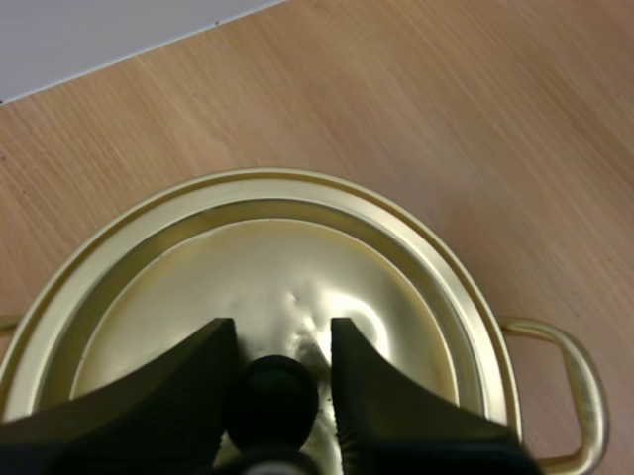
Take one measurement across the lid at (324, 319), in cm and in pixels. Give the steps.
Real span ≈ 16.3 cm
Edges: (51, 280), (503, 346)
Apparent span = √((503 - 51)² + (346 - 280)²) = 457 px
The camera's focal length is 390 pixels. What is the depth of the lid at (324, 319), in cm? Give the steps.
Distance = focal length × real span / apparent span = 390 × 16.3 / 457 = 13.9 cm
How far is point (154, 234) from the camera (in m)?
0.140
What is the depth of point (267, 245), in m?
0.148
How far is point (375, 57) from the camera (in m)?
0.268
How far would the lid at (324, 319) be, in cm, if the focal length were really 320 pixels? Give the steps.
Distance = focal length × real span / apparent span = 320 × 16.3 / 457 = 11.4 cm
